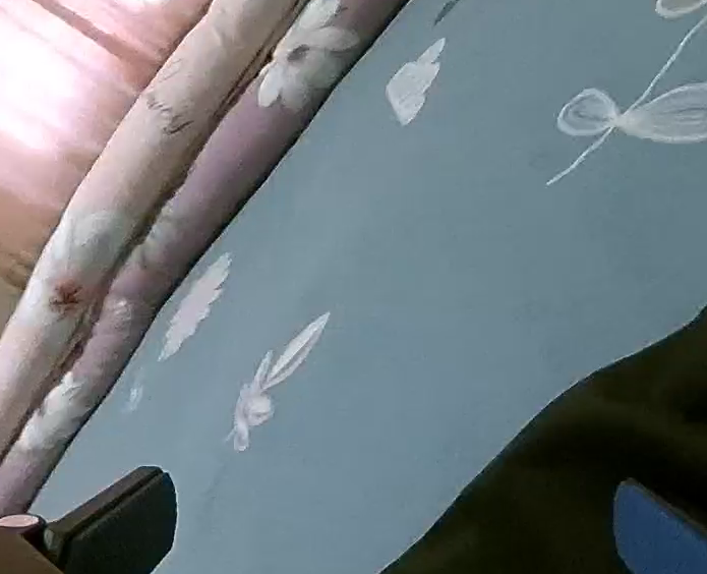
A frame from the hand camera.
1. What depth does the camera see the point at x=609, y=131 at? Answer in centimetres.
Around 30.5 centimetres
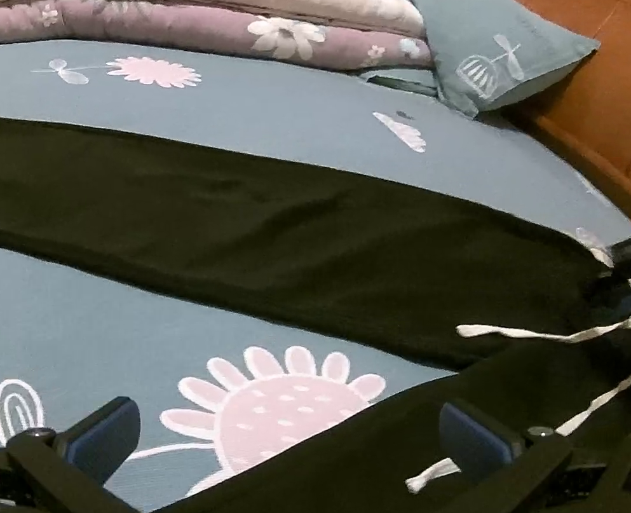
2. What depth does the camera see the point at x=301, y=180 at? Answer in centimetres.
Around 47.3 centimetres
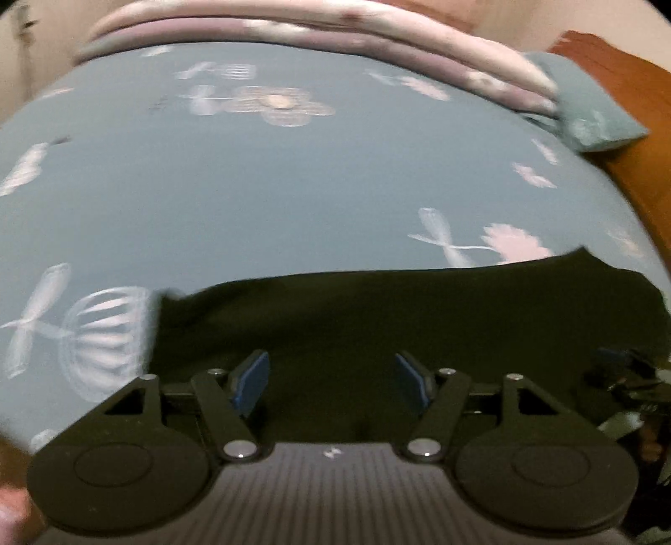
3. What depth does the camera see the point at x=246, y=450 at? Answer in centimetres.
Around 6.0 centimetres
